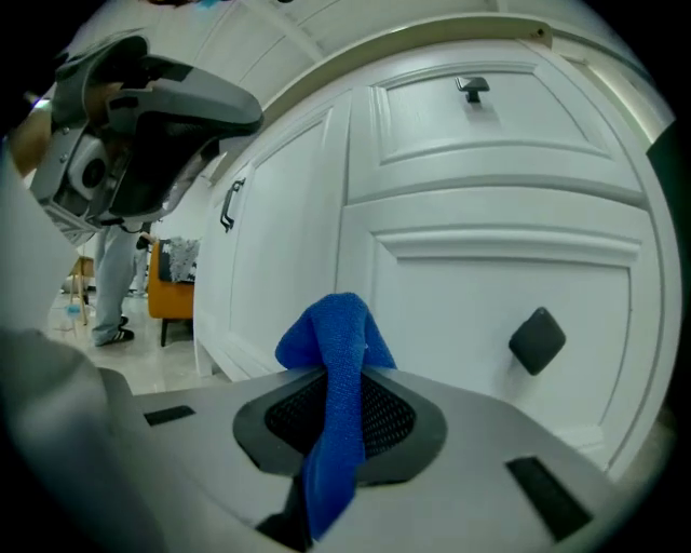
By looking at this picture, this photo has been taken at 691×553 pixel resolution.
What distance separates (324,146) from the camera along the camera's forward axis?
17.2 centimetres

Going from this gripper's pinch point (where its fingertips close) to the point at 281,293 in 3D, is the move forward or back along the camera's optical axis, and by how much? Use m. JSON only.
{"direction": "forward", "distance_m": 0.079}

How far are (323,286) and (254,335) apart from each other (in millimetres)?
154

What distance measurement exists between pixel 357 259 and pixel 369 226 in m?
0.029

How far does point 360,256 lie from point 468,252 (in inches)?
3.04

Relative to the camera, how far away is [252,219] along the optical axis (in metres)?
0.254

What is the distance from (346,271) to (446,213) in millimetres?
87

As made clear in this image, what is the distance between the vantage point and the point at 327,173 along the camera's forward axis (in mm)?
162

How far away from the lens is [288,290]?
0.178m

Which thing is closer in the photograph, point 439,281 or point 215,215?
point 439,281

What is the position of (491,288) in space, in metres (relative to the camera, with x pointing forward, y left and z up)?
(0.082, -0.092, -0.005)

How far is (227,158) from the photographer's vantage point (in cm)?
38.4

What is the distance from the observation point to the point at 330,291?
0.462ft

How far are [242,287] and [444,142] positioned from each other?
0.323 m

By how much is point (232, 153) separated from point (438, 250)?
0.628 meters

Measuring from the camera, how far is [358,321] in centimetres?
10.0

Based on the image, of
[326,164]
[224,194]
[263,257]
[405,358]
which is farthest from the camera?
[224,194]

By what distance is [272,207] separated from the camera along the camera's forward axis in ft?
0.723

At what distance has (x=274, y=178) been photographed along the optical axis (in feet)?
0.763

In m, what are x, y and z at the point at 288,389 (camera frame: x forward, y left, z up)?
(0.065, 0.027, -0.050)

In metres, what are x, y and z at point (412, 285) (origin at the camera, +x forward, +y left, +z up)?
(0.109, -0.047, -0.003)

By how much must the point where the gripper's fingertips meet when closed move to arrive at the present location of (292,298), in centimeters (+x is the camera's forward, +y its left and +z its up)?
(6.7, 5.3, 3.4)

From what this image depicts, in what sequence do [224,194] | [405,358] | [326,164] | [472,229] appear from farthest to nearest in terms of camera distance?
[224,194], [326,164], [405,358], [472,229]

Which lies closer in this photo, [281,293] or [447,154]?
[447,154]

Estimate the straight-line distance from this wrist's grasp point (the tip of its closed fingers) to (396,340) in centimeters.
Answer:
4.5

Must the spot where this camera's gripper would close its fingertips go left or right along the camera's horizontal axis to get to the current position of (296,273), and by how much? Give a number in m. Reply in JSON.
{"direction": "left", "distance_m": 0.047}
